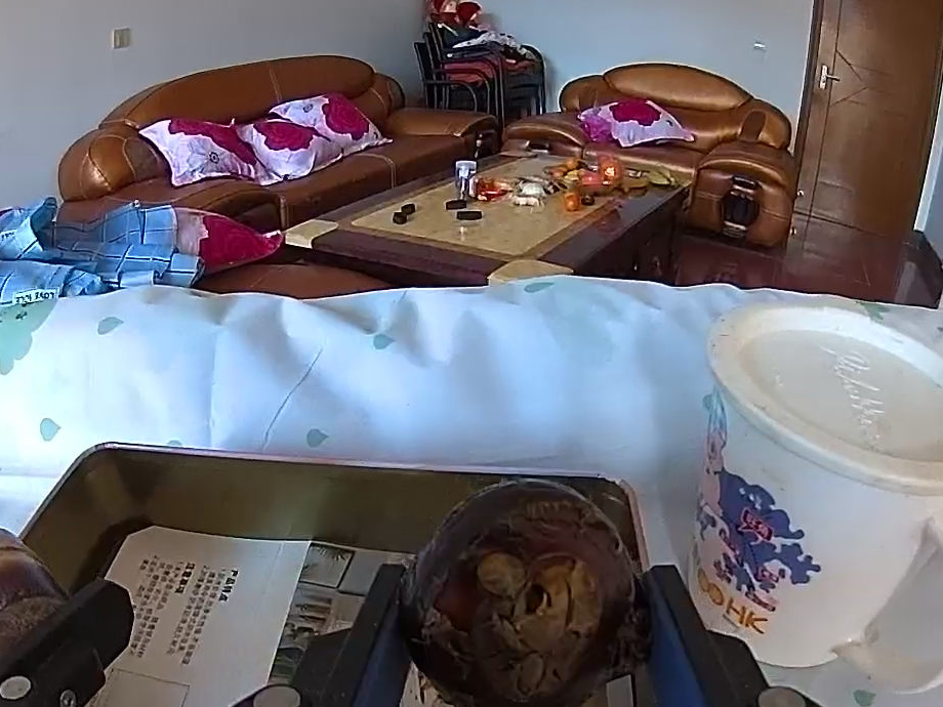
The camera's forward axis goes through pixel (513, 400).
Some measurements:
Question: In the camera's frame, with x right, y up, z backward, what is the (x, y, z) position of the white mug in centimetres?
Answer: (8.0, -0.7, -14.0)

